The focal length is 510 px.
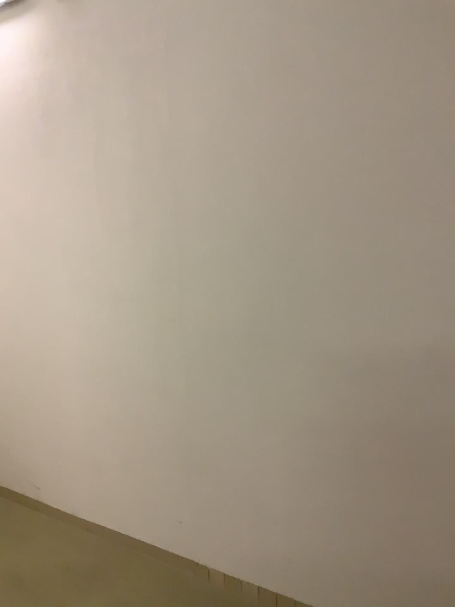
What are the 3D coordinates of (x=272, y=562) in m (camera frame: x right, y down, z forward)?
(0.17, 0.98, 1.87)

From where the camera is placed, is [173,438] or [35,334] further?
[35,334]

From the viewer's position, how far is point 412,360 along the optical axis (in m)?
1.48

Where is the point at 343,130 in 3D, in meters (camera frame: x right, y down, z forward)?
(0.34, -0.48, 1.47)

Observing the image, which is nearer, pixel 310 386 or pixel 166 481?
pixel 310 386

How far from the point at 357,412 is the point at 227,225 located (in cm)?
75

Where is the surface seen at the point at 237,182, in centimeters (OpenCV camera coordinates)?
(3, -38, 168)

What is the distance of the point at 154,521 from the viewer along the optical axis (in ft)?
7.08

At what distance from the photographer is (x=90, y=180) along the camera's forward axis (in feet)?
6.61

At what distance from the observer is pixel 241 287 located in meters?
1.74

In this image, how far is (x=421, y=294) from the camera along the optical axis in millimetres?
1426

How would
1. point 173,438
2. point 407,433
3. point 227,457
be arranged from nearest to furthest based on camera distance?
point 407,433, point 227,457, point 173,438

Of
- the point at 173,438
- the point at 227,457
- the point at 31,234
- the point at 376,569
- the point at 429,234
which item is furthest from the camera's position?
the point at 31,234

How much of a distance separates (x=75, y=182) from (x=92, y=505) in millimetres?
1461

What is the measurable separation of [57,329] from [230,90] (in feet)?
4.23

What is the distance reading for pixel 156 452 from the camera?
2084mm

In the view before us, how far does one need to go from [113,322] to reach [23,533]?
1167 millimetres

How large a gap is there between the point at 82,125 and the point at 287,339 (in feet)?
3.79

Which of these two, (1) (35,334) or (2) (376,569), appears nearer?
(2) (376,569)

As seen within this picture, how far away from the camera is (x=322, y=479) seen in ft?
5.59

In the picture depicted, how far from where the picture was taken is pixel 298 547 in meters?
1.79

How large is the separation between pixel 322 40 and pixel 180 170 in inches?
24.5

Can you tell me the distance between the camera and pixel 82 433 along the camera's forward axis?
2.31 m
